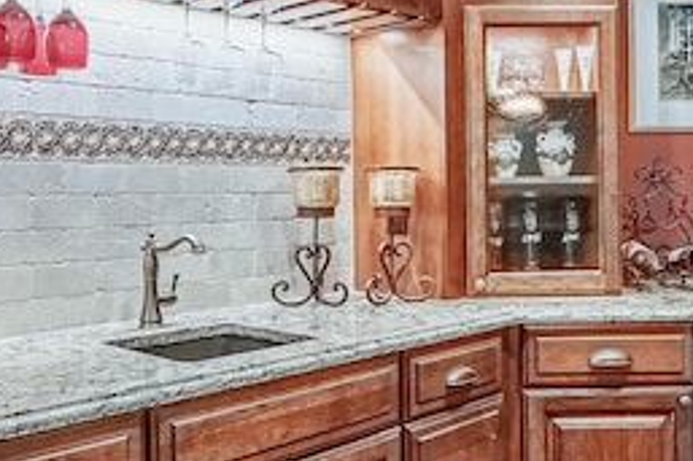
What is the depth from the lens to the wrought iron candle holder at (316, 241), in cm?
256.7
